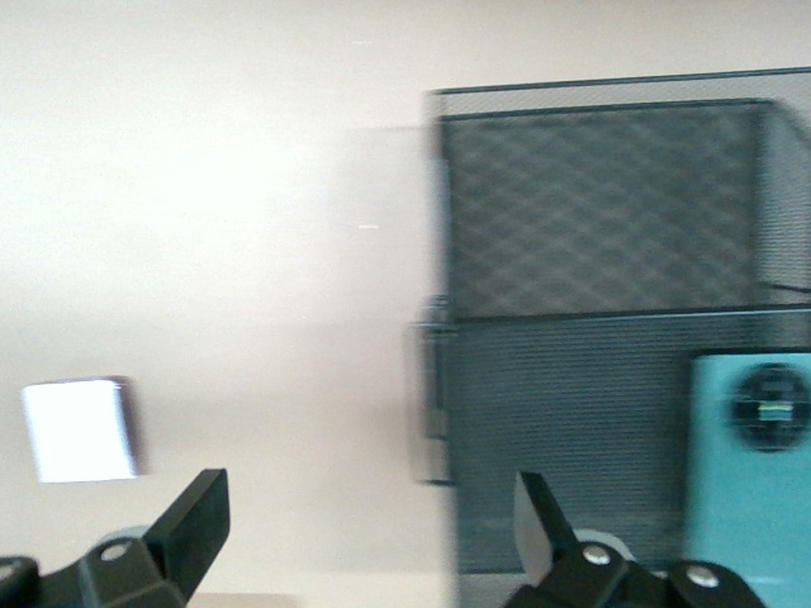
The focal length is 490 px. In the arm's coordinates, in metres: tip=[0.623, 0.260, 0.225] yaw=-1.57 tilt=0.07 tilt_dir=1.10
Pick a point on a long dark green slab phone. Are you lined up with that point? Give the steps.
Long dark green slab phone: pixel (749, 469)
Where the gripper would land: (411, 357)
Error right in the picture ≈ 0.179 m
Error up in the picture ≈ -0.032 m
Picture right, in the arm's axes = (cos(yaw), sin(yaw)) = (cos(-1.57), sin(-1.57)) = (0.001, -1.000)
Picture up, in the arm's axes = (-sin(yaw), cos(yaw)) = (1.000, 0.001)
Move = error right · picture right + error up · picture up = 0.179 · (0.001, -1.000) + (-0.032) · (1.000, 0.001) = (-0.032, -0.179) m
Goal = tip + move = (0.623, 0.260) + (-0.032, -0.179) = (0.591, 0.081) m
Length of the move = √((-0.032)² + (-0.179)²) = 0.182 m
Lined up (within 0.02 m)? 0.182 ≥ 0.02, so no
